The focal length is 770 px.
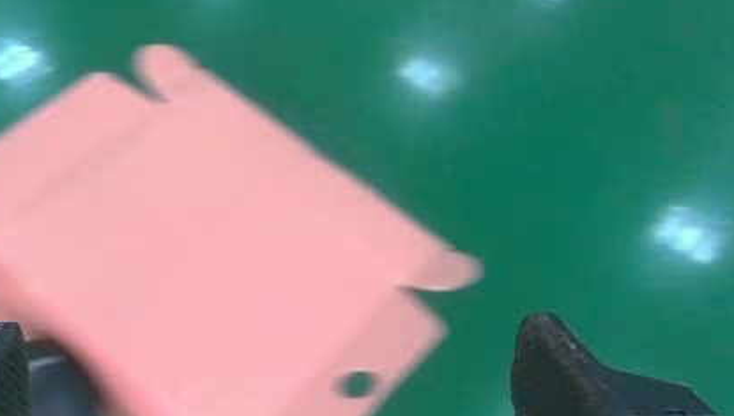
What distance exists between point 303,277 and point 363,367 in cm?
7.4

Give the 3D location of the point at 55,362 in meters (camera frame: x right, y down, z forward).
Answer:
(-0.189, 0.092, 0.439)

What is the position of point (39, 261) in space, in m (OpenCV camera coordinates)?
(-0.211, 0.033, 0.471)

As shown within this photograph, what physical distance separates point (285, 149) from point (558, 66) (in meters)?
0.25

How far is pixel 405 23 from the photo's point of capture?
706 mm

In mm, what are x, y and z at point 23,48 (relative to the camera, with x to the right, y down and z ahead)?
(-300, -142, 652)

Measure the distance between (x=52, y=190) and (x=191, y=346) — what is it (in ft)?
0.50

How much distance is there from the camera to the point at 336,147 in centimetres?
61.5

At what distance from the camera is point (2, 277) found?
47.4 cm

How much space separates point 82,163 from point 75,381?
0.17 meters

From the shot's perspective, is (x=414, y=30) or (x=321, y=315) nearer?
(x=321, y=315)

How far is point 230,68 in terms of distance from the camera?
0.65 meters

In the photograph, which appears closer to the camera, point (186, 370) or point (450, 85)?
point (186, 370)

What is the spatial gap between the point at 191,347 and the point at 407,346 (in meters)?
0.14

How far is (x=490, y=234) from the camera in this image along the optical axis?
59.0cm

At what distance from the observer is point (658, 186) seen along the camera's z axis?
642 millimetres

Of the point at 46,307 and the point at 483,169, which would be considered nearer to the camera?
the point at 46,307

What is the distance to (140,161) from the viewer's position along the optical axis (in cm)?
54.6

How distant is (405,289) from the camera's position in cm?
53.8

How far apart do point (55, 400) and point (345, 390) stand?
17.8 cm

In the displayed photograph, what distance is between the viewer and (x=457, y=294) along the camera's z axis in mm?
550
